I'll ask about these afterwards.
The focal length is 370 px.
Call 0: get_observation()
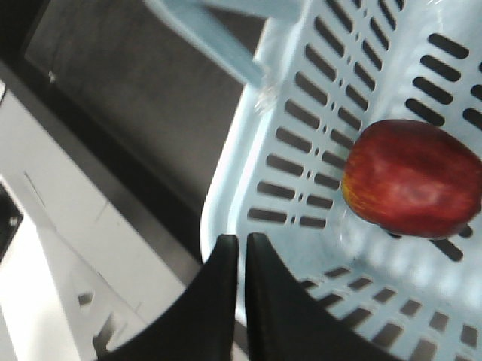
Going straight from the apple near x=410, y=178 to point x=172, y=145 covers 12 inches.
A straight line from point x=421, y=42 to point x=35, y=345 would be 17 inches long.
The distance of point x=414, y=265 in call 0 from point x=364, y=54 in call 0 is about 6 inches.
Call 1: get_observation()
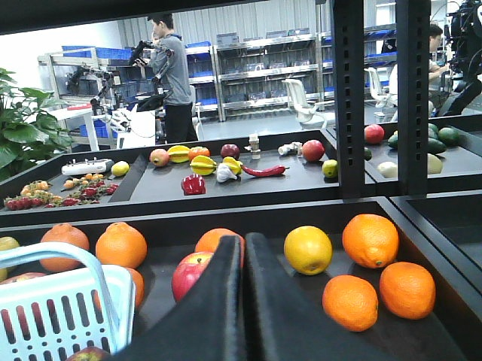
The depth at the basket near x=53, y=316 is 19 inches.
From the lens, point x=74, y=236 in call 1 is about 31 inches away.
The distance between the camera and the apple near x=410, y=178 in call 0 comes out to 8 inches.
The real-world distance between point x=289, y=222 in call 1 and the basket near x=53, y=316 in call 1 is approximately 19 inches.
